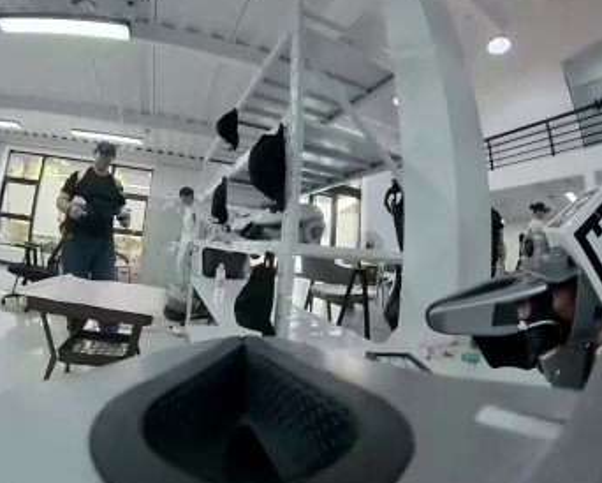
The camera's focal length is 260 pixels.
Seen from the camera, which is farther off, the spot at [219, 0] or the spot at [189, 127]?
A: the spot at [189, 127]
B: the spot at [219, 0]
A
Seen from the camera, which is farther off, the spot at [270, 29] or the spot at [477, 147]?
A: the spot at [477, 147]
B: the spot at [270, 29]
B
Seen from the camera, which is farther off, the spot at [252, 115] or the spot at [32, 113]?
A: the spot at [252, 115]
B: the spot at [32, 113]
B
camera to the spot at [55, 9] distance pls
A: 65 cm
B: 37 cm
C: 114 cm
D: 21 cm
C
